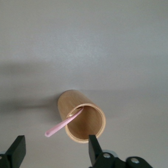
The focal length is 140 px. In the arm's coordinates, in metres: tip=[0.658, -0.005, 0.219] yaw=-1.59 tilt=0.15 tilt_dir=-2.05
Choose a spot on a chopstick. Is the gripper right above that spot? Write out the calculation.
Chopstick: at (63, 125)
Spot straight below the gripper: (50, 96)
Offset right in the image ~ 0.016 m
Offset up in the image ~ -0.012 m
Image right, in the arm's axes = (cos(yaw), sin(yaw)) = (cos(-1.59), sin(-1.59)) = (-0.019, -1.000)
Image up, in the arm's axes = (-sin(yaw), cos(yaw)) = (1.000, -0.019)
Move = offset right * image right + offset up * image up = 0.016 * (-0.019, -1.000) + (-0.012) * (1.000, -0.019) = (-0.012, -0.016) m
Target = tip + move = (0.658, -0.005) + (-0.012, -0.016) = (0.646, -0.021) m
Distance to move = sqrt((-0.012)**2 + (-0.016)**2) = 0.02000 m
Lined up (within 0.02 m)? 0.02000 >= 0.02, so no
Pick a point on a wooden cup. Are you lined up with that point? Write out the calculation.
Wooden cup: at (85, 119)
Spot straight below the gripper: (50, 96)
Offset right in the image ~ 0.083 m
Offset up in the image ~ -0.048 m
Image right, in the arm's axes = (cos(yaw), sin(yaw)) = (cos(-1.59), sin(-1.59)) = (-0.019, -1.000)
Image up, in the arm's axes = (-sin(yaw), cos(yaw)) = (1.000, -0.019)
Move = offset right * image right + offset up * image up = 0.083 * (-0.019, -1.000) + (-0.048) * (1.000, -0.019) = (-0.050, -0.082) m
Target = tip + move = (0.658, -0.005) + (-0.050, -0.082) = (0.608, -0.087) m
Distance to move = sqrt((-0.050)**2 + (-0.082)**2) = 0.096 m
Lined up (within 0.02 m)? 0.096 >= 0.02, so no
